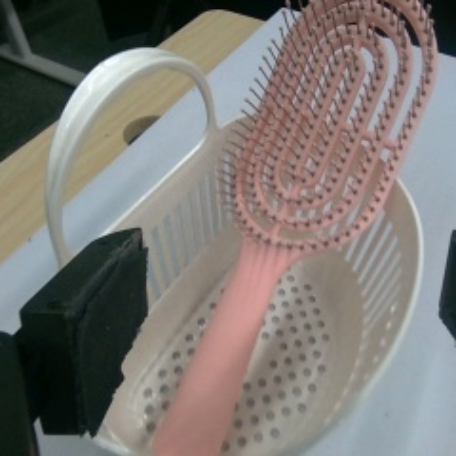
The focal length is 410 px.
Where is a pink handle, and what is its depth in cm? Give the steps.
Location: (223, 337)
Edges: (200, 342), (247, 361)
Apparent span = √((247 − 200)² + (361 − 342)²) = 51 px
Actual span ≈ 2.1 cm
Distance = focal length × actual span ÷ apparent span = 410 × 2.1 ÷ 51 = 16.9 cm
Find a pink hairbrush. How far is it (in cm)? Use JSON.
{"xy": [322, 141], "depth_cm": 16.4}
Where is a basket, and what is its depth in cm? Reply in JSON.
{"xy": [342, 301], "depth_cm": 23.0}
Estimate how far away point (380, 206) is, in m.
0.17
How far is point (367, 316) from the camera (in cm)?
19.5
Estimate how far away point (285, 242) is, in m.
0.17
